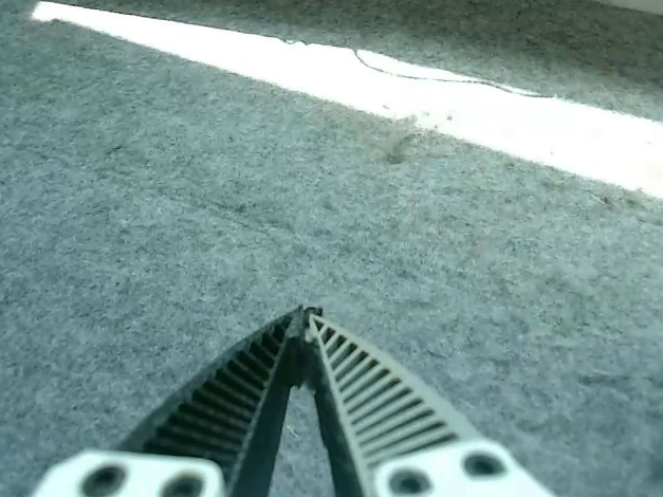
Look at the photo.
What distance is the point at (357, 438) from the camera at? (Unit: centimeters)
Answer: I'd estimate 8.4 centimeters.
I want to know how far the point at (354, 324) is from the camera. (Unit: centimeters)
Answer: About 22.0 centimeters from the camera.
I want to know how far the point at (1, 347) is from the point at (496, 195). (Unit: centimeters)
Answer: 25.4 centimeters
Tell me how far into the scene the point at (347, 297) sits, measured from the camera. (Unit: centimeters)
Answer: It's 22.8 centimeters away.
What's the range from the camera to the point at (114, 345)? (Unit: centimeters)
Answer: About 21.3 centimeters.
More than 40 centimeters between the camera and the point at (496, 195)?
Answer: no
